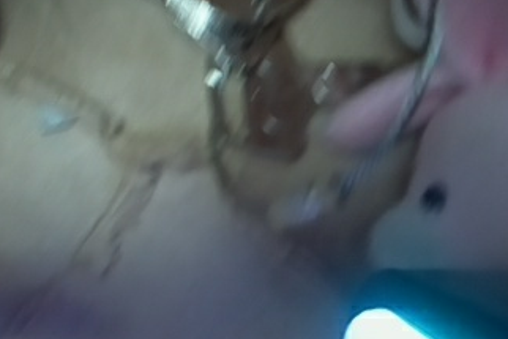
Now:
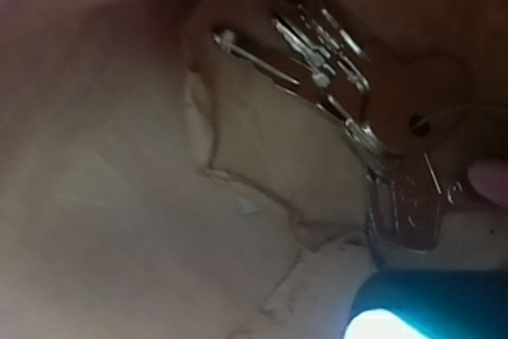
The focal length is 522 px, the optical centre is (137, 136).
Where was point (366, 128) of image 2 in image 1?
[200, 3]
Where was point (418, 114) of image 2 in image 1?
out of view
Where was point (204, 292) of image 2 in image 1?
out of view
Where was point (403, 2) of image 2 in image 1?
out of view
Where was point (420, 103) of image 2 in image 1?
out of view
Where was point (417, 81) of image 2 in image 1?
out of view
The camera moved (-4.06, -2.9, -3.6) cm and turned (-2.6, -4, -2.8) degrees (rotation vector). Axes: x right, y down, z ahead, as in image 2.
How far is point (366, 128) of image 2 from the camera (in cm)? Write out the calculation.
Same point in image 1: (200, 3)
Lens distortion: small
Without the rotation = (200, 3) rotated by (2.6, 4, 2.8) degrees = (246, -20)
Parallax in y = -20 - 128 = -148 px
Pixels from centre = -20 - 136 = -156 px
Depth = (focal length * move down - pixels from centre * move ahead) / parallax = (522 * (-2.9) - (-156) * (-3.6)) / (-148) = (-1513.8 - 561.6) / (-148) = -2075.4 / (-148) = 14.0 cm
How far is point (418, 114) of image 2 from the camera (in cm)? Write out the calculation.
Same point in image 1: out of view, so can't triangulate
Depth by eye: about 13.9 cm
